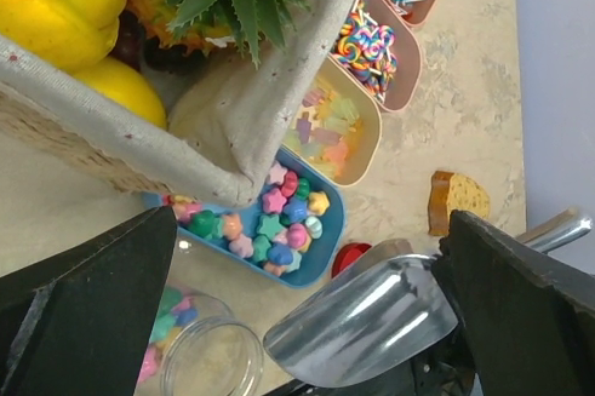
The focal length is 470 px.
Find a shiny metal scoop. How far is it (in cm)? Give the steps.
Position in the image: (383, 311)
Edge pixels: (331, 281), (397, 365)
Size in the image = √((397 − 331)² + (365 − 281)²) = 107 px
Real size ≈ 5.9 cm
Depth = focal length × real size / size in the image = 470 × 5.9 / 107 = 25.9 cm
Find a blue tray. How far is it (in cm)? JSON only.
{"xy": [316, 260], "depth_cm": 45.2}
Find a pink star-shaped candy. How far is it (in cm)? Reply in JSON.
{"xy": [273, 200], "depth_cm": 43.1}
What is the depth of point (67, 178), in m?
0.331
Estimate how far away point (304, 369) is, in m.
0.256
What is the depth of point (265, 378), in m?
0.446
